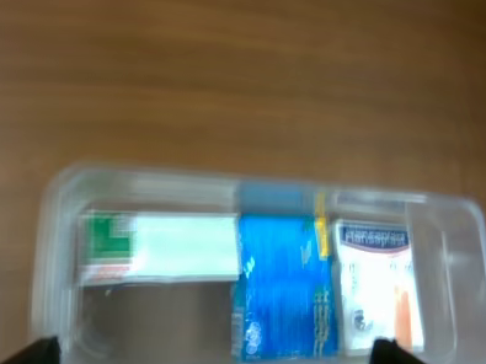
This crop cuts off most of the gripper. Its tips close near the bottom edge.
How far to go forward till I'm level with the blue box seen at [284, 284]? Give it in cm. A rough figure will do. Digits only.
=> 19
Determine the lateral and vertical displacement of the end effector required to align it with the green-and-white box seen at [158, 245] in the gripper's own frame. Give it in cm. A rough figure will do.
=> 4 to the left, then 7 down
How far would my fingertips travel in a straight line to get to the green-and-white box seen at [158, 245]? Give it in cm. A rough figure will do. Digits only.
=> 20
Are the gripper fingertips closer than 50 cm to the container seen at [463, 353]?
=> yes
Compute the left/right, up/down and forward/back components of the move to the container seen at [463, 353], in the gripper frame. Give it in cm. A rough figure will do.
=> 25 to the right, then 22 down, then 23 forward
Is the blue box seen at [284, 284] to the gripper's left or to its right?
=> right
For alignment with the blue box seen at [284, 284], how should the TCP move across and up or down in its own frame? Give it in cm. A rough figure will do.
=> 5 to the right, then 11 down
